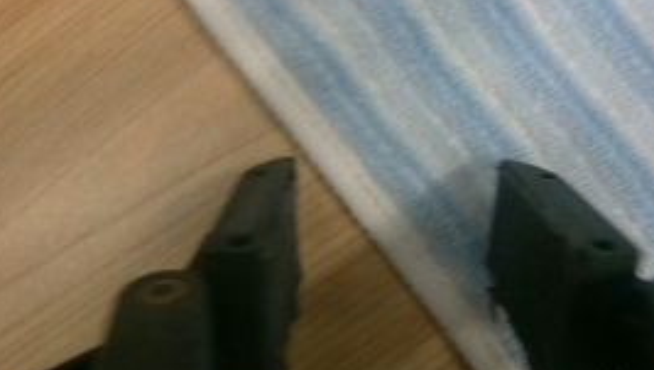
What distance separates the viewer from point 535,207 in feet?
0.266

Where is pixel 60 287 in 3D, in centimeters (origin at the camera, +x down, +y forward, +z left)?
(2.2, 11.4, 5.7)

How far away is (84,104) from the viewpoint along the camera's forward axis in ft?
0.390

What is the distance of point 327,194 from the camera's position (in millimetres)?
118

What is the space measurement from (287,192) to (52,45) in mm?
70

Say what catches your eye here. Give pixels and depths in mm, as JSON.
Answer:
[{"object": "towel", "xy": [589, 52], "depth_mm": 120}]

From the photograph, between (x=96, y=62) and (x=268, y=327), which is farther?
(x=96, y=62)

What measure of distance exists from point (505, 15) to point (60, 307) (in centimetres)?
11.8

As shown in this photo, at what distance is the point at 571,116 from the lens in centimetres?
11.9

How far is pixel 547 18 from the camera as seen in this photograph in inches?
4.77

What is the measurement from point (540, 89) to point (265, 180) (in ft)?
0.226

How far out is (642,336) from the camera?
0.065 meters

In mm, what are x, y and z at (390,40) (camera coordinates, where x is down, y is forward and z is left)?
(-33, 121, -15)

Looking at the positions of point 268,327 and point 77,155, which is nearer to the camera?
point 268,327

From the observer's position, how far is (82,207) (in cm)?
11.6

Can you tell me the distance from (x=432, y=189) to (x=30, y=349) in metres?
0.092

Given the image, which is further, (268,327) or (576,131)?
(576,131)

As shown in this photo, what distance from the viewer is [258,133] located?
0.119 meters
